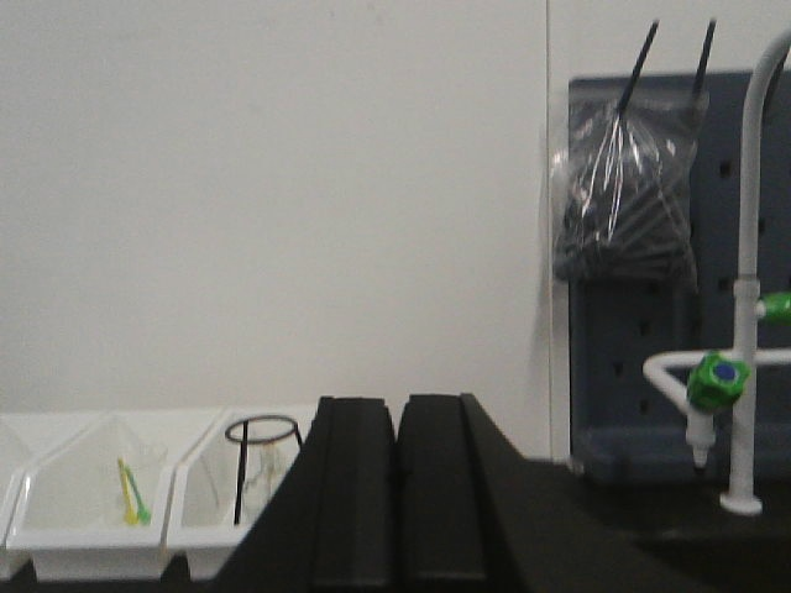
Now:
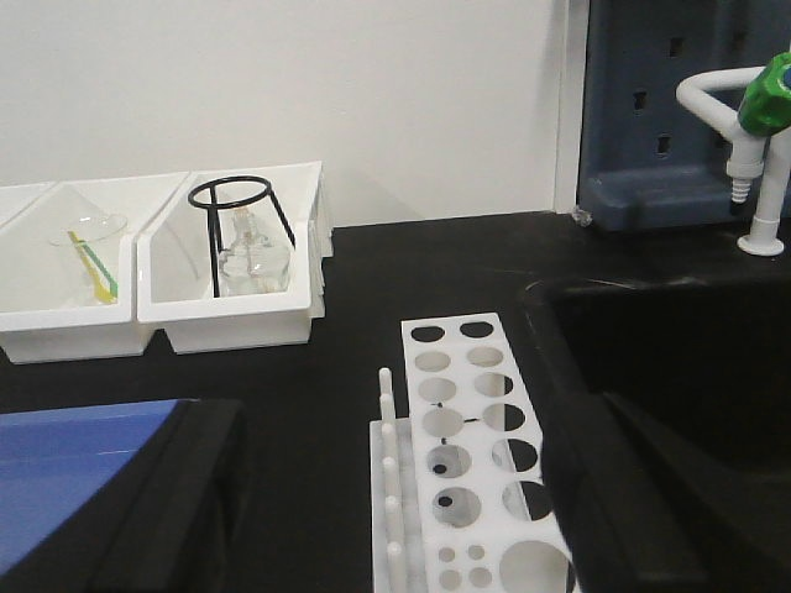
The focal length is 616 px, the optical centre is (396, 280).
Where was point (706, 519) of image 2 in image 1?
on the gripper
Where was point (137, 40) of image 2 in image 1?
[202, 297]
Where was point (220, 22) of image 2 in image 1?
[271, 287]
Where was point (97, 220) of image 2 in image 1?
[139, 449]
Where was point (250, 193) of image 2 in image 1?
[279, 431]
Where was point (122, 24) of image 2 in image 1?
[193, 284]
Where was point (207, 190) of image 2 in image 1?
[240, 427]
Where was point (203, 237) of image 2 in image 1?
[228, 468]
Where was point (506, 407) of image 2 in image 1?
out of view
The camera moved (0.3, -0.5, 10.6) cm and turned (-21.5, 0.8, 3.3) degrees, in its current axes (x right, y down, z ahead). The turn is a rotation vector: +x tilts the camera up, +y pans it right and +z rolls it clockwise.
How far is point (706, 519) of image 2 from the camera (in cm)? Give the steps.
In image 1: it moves with the camera, so can't triangulate
Estimated depth ≈ 7.6 cm
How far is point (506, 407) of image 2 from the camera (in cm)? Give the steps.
In image 1: out of view, so can't triangulate
Estimated depth ≈ 35.6 cm
